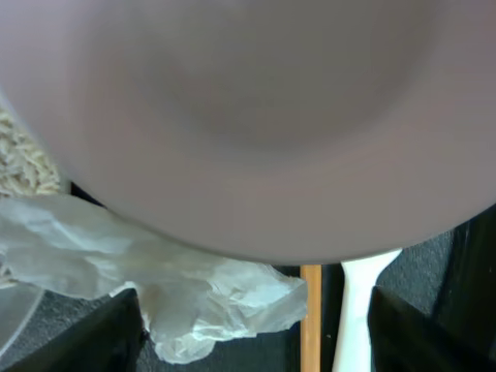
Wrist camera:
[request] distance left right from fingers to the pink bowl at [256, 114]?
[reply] Right by 1 mm
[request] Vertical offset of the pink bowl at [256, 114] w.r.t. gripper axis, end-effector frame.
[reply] Up by 45 mm
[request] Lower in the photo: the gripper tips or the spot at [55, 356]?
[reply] The spot at [55, 356]
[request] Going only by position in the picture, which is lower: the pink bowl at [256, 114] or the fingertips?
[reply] The fingertips
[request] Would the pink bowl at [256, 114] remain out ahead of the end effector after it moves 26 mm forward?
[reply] Yes
